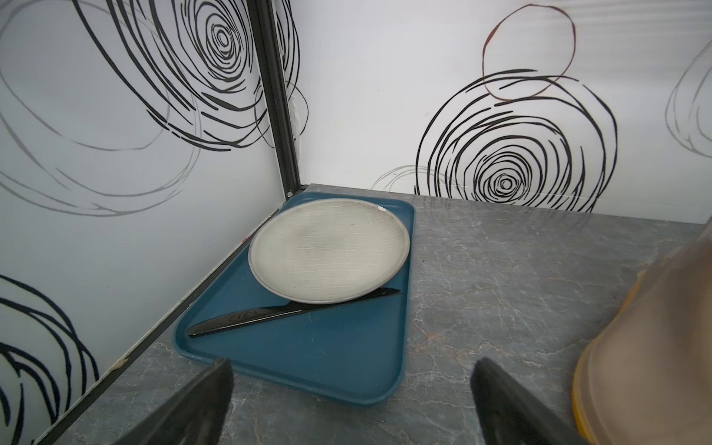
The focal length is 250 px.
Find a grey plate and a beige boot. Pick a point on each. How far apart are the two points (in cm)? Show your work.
Grey plate: pixel (329, 250), depth ~ 32.5 cm
Beige boot: pixel (647, 366), depth ~ 20.5 cm
Offset across the image ~ 28.5 cm
Depth offset = 32.5 - 20.5 = 12.0 cm
Total distance = sqrt(offset across the image**2 + depth offset**2) = sqrt(28.5**2 + 12.0**2) = 30.9 cm
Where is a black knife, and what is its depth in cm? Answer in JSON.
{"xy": [269, 317], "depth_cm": 25.4}
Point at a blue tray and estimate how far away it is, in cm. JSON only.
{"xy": [307, 385], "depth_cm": 20.4}
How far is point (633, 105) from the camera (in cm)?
36.5
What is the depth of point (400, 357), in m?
0.221
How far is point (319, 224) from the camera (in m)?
0.374
